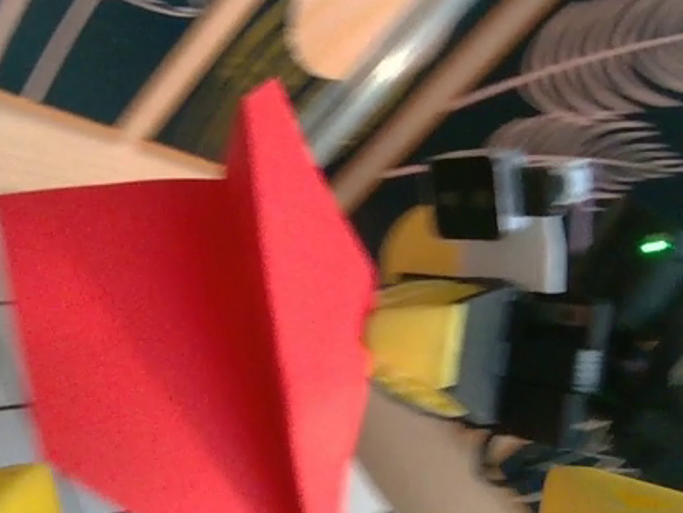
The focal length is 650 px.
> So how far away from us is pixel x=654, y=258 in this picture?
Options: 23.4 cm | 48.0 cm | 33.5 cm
33.5 cm
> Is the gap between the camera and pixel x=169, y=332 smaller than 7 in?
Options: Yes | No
No
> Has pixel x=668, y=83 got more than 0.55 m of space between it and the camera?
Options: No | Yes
Yes
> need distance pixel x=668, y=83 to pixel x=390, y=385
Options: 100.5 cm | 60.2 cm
60.2 cm
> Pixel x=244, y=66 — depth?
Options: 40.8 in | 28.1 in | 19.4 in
28.1 in
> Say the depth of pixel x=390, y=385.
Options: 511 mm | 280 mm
280 mm
